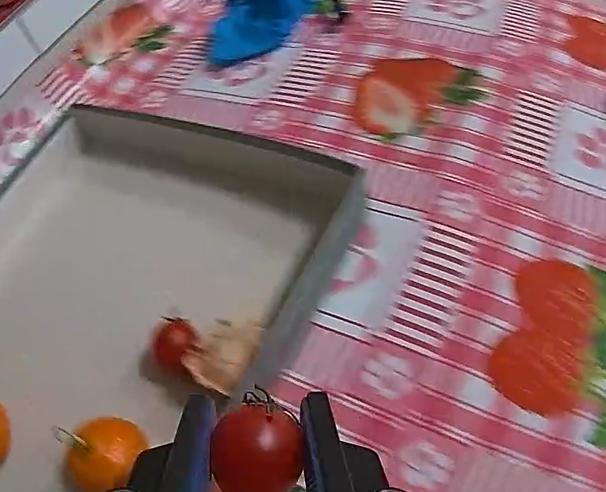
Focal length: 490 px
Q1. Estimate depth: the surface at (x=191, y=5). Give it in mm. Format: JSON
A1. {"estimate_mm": 398}

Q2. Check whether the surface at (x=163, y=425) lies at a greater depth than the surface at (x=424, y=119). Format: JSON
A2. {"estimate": false}

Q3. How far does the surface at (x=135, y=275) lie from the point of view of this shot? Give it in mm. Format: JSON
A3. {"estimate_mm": 243}

